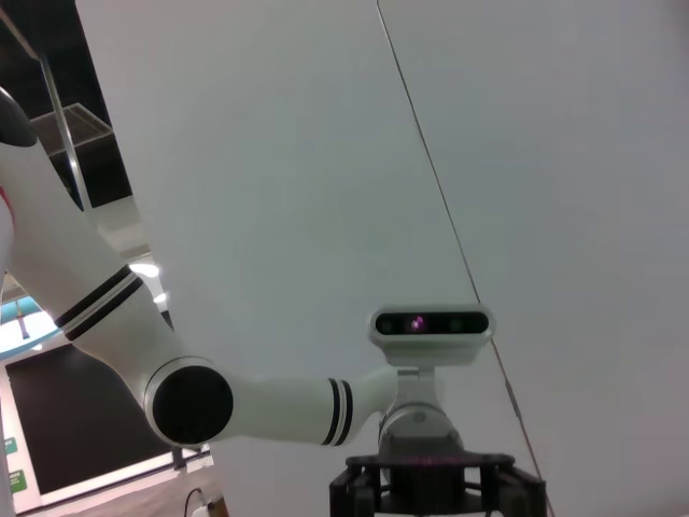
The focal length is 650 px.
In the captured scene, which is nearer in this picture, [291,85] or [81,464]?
[291,85]

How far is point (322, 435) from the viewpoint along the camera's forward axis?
1.900ft

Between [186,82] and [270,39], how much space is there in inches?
4.80

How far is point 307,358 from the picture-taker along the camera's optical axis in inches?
31.98

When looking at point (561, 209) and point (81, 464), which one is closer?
point (561, 209)

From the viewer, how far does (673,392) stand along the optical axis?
756mm

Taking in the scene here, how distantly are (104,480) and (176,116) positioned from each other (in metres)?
4.344

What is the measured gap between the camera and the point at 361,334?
2.642 feet

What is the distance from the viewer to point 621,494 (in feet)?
2.494

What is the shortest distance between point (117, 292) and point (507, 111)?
0.508 metres

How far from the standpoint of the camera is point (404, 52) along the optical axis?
805mm

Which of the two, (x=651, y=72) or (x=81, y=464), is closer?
(x=651, y=72)

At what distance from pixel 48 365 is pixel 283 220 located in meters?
4.406

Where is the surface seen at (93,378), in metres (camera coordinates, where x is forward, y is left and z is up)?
(4.590, 1.806, -0.828)

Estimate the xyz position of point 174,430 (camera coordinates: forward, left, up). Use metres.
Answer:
(0.516, 0.139, -0.134)

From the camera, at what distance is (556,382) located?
77.4 centimetres

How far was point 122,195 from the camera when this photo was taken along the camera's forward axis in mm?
5036

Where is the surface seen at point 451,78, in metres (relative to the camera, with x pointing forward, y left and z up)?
(0.797, -0.121, 0.222)

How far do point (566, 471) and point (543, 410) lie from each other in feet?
0.241

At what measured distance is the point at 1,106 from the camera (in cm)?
43.9

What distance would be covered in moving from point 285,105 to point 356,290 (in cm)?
25.1
